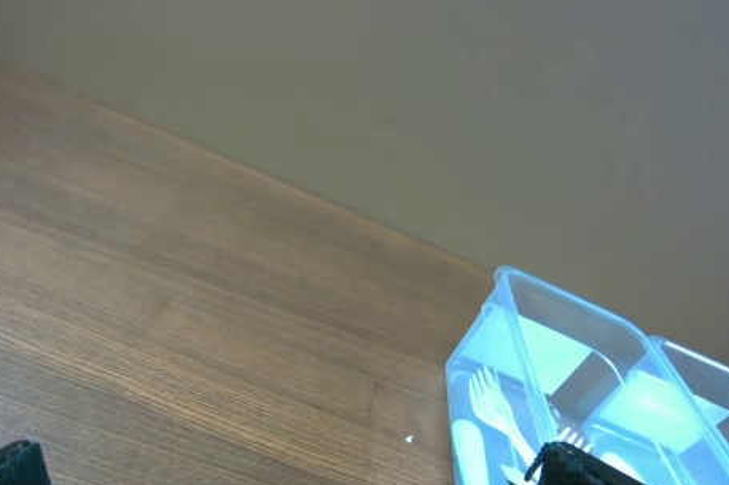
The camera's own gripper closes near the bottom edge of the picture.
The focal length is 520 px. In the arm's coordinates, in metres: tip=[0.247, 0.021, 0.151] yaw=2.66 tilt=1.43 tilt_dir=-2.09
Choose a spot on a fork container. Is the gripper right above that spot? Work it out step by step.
Fork container: at (561, 352)
Going straight down, the gripper lands: below the picture
Gap right in the picture ~ 0.268 m
Gap up in the picture ~ 0.256 m
Picture right, in the arm's axes = (cos(yaw), sin(yaw)) = (cos(2.66), sin(2.66)) = (-0.886, 0.463)
Picture up, in the arm's axes = (-sin(yaw), cos(yaw)) = (-0.463, -0.886)
Move = gap right * picture right + gap up * picture up = 0.268 * (-0.886, 0.463) + 0.256 * (-0.463, -0.886) = (-0.356, -0.103) m
Target = tip + move = (0.247, 0.021) + (-0.356, -0.103) = (-0.109, -0.082) m
Length of the move = sqrt((-0.356)**2 + (-0.103)**2) = 0.371 m
Lined up (within 0.02 m)? 0.371 >= 0.02, so no
